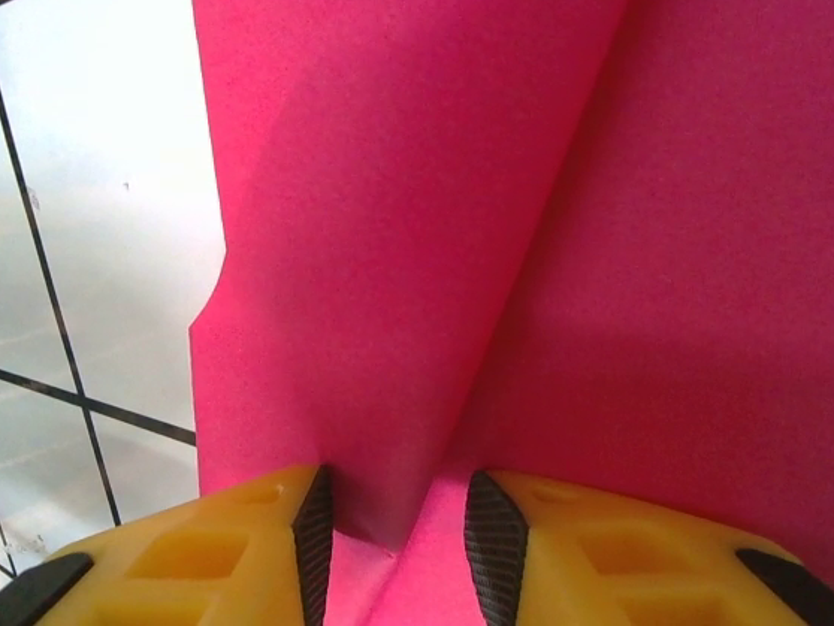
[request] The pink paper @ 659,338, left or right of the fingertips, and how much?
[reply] right: 1.1 inches
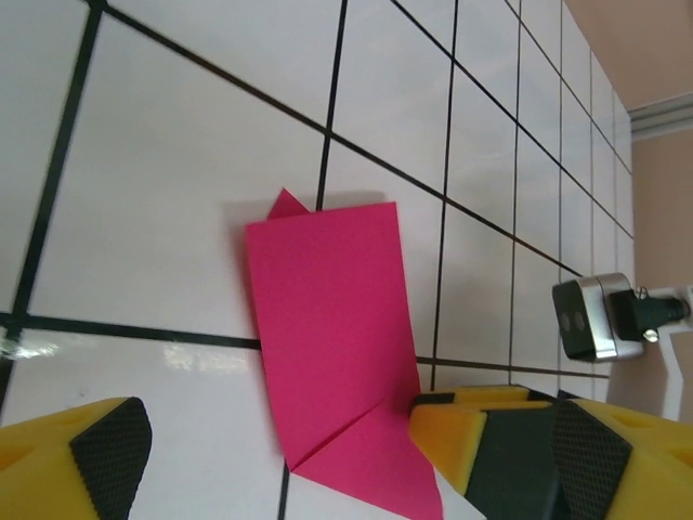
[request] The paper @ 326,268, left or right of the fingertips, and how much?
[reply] left: 0.4 inches
